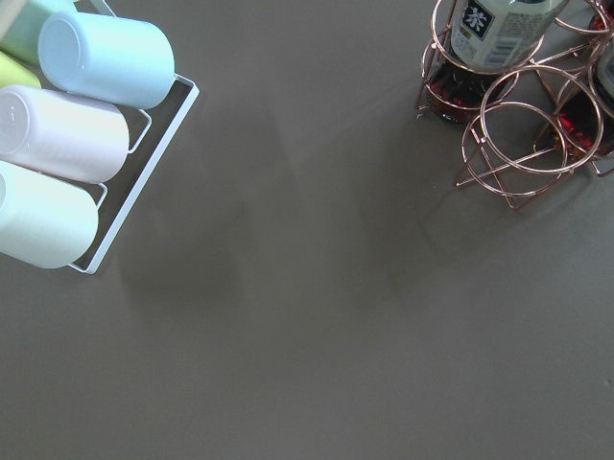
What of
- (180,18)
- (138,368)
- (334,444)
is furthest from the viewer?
(180,18)

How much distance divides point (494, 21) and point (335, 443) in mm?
340

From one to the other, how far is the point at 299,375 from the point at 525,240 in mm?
233

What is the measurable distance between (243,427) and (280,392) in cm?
4.3

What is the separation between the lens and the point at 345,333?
39.3 cm

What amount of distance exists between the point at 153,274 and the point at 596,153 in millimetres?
410

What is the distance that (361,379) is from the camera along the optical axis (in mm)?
384

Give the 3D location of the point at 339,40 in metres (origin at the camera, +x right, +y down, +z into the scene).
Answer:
(0.033, -0.198, 0.459)

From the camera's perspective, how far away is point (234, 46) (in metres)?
0.468

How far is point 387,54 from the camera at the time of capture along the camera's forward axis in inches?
17.76

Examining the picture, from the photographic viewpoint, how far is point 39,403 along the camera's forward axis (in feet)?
1.318

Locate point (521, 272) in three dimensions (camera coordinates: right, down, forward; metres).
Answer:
(0.188, 0.035, 0.393)

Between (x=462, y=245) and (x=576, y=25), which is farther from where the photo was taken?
(x=576, y=25)

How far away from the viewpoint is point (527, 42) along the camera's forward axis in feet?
1.001

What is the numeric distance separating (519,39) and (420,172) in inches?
5.76

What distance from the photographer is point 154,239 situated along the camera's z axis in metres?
0.428

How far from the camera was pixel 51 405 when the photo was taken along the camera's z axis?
40.1 cm

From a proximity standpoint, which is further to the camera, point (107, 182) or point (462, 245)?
point (107, 182)

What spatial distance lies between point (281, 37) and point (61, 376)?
393 mm

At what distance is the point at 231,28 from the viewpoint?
47.3cm

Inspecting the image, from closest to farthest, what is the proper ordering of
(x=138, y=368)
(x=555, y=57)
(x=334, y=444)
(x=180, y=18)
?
1. (x=334, y=444)
2. (x=138, y=368)
3. (x=555, y=57)
4. (x=180, y=18)

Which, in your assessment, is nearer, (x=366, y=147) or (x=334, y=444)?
(x=334, y=444)

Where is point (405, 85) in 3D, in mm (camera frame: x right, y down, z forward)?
(97, -146, 442)
